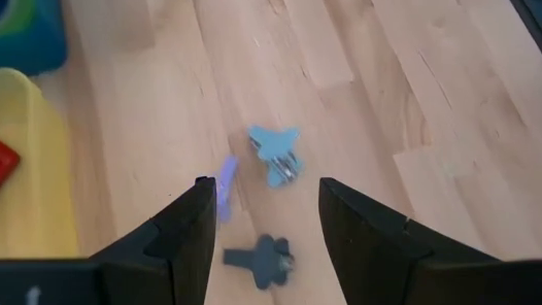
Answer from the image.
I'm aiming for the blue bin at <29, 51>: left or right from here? left
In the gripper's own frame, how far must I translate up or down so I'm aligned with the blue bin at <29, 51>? up: 29 mm
